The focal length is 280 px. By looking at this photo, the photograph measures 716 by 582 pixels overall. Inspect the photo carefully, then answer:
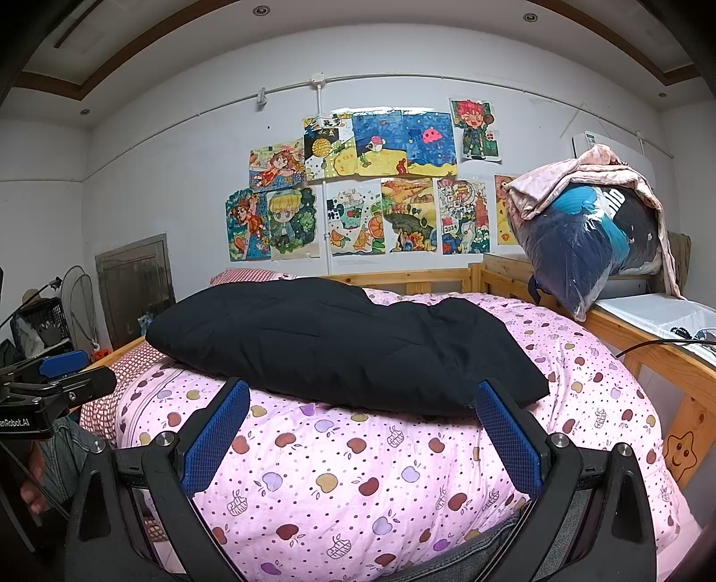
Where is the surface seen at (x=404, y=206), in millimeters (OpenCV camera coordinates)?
(203, -461, 1254)

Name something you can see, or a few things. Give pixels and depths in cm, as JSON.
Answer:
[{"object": "glossy plastic bag", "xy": [577, 251], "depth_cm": 47.0}, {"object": "bed rail", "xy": [403, 280], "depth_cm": 128.0}]

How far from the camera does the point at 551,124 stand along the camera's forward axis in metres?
1.040

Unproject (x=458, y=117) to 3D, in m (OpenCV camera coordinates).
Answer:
(0.489, -0.939, 1.108)

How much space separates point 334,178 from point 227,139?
0.684 metres

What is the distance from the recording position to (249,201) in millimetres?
1296

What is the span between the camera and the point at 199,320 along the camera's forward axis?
0.320 meters

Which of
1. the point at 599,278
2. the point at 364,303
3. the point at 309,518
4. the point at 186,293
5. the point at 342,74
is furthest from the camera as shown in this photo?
the point at 186,293

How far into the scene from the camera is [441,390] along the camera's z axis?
266 millimetres

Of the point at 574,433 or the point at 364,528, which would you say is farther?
the point at 574,433

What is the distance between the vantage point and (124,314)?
1560 millimetres

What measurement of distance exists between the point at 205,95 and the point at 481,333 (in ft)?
6.101

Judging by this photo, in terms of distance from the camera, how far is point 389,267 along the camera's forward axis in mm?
1332

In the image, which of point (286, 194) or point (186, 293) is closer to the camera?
point (286, 194)

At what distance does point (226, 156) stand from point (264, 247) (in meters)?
0.575

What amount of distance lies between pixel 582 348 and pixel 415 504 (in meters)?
0.337

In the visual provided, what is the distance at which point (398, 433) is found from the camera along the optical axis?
0.899ft

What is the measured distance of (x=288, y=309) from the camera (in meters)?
0.328
